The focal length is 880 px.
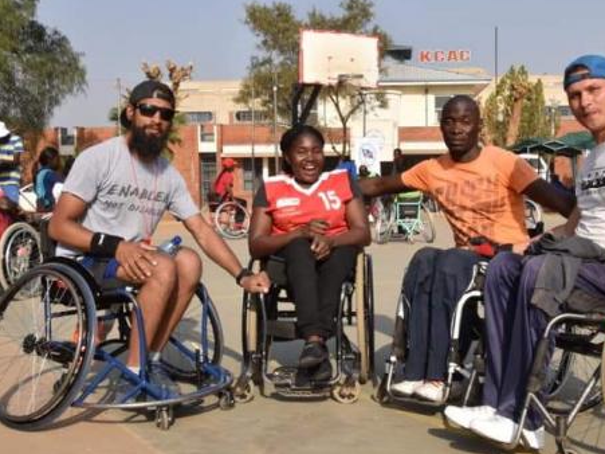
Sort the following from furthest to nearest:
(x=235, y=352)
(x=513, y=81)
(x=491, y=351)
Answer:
(x=513, y=81), (x=235, y=352), (x=491, y=351)

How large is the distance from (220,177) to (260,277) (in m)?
13.5

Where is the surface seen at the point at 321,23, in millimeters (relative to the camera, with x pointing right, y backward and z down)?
(888, -41275, -9561)

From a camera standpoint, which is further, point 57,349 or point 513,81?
point 513,81

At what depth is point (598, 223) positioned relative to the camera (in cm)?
375

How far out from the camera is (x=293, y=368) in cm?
458

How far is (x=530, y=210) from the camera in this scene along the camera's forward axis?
15.8 meters

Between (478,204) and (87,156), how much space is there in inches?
81.9

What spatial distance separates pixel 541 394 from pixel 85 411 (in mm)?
2215

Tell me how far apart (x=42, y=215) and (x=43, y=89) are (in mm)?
24571

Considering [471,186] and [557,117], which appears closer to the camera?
[471,186]

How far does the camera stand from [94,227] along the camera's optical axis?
4.51 metres

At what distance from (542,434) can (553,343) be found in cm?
36

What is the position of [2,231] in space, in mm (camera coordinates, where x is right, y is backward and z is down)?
(-2913, -8721, 45)

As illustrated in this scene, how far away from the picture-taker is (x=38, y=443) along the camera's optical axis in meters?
3.88

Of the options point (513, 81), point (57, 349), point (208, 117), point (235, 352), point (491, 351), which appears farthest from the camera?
point (208, 117)

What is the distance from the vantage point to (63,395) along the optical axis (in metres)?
3.88

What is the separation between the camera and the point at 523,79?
4011 centimetres

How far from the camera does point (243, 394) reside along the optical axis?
459 cm

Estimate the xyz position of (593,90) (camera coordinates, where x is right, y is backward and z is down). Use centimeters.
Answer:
(125, -370, -58)

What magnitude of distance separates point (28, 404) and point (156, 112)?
1599 millimetres

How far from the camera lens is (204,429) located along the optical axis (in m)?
4.13

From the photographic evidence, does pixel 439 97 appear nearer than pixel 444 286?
No
